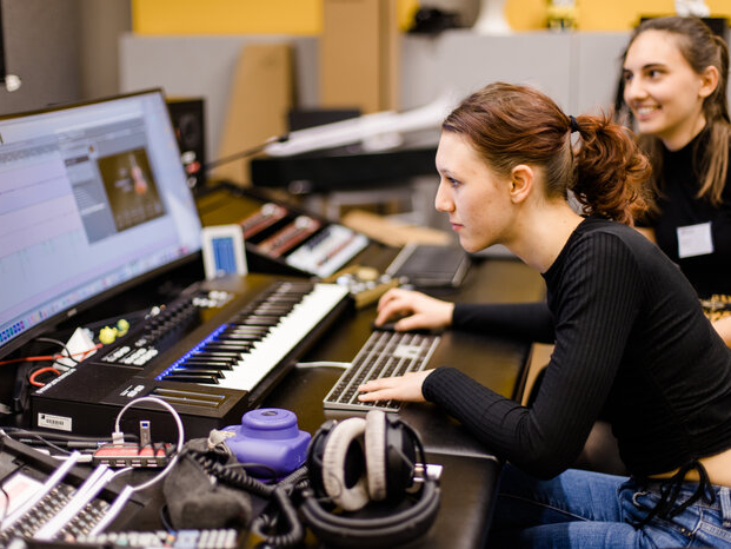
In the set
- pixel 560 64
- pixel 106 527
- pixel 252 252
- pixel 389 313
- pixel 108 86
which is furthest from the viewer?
pixel 108 86

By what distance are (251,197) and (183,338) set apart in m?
0.95

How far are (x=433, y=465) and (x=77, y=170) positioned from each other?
0.93 meters

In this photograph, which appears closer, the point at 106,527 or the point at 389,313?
the point at 106,527

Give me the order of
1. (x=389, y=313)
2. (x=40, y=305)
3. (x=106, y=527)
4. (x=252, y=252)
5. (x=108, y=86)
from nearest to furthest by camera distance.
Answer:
(x=106, y=527) < (x=40, y=305) < (x=389, y=313) < (x=252, y=252) < (x=108, y=86)

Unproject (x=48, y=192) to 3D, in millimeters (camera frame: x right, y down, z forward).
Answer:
(-589, -152, 1515)

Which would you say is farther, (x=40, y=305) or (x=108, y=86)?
(x=108, y=86)

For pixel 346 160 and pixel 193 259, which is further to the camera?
pixel 346 160

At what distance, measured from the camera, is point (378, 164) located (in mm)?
3003

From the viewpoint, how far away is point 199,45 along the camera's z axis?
397 centimetres

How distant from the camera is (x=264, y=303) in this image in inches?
68.8

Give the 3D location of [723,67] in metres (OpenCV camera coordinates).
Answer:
(0.87, -0.50, 1.99)

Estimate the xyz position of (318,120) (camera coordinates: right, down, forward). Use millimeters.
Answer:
(-203, -662, 3524)

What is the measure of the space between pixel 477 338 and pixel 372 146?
1.63 m

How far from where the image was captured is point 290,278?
6.79 feet

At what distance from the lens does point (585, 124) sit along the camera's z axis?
4.49 feet

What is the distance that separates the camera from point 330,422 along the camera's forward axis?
42.7 inches

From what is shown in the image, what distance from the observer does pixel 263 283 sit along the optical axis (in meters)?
1.90

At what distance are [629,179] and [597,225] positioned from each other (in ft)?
0.49

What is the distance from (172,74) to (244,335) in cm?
276

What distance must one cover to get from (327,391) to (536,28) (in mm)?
2436

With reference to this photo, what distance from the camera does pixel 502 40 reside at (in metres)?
2.92

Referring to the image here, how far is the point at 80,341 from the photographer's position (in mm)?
1527
